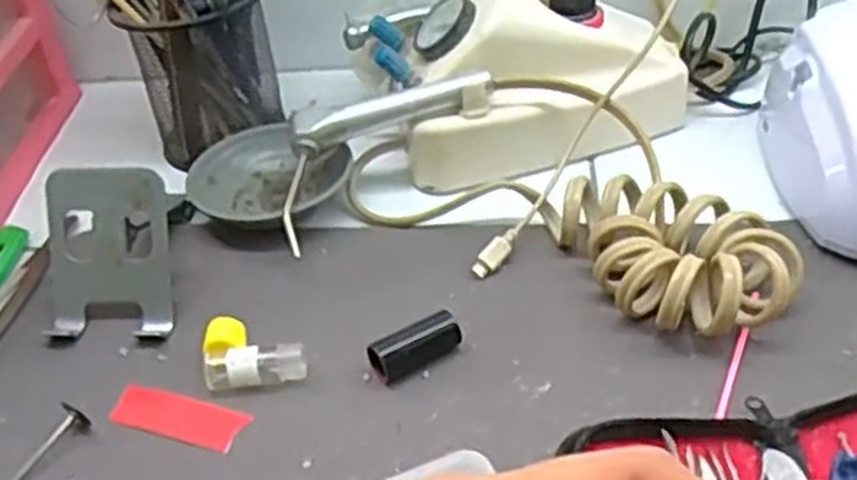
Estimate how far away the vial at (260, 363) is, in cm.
41.0
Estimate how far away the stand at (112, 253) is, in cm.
43.6
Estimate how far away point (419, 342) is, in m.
0.390
